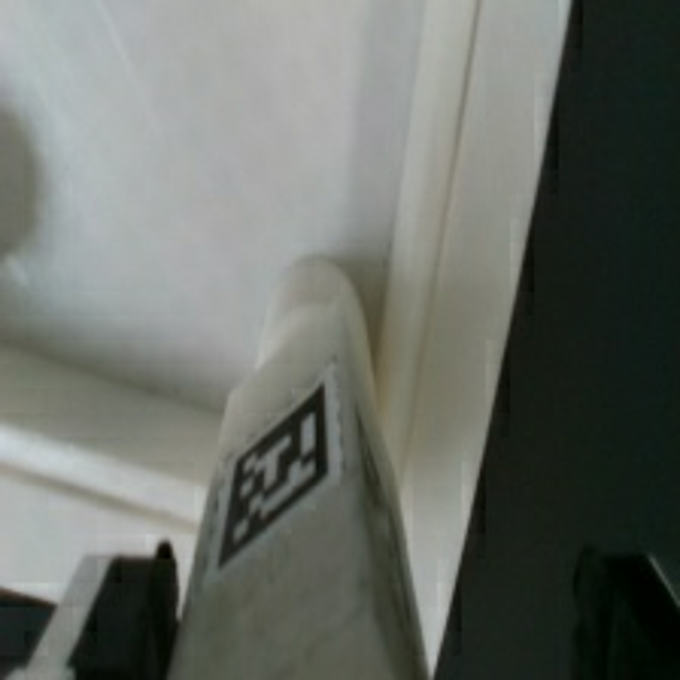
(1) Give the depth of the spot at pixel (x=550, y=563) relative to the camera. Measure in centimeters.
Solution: 17 cm
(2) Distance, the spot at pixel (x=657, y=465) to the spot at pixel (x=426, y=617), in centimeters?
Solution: 9 cm
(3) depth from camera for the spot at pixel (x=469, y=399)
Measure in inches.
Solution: 5 in
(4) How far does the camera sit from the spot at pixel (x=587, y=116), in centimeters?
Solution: 14 cm
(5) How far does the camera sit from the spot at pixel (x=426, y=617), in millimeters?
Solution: 142 mm
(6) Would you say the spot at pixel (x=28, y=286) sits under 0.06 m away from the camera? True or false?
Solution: false
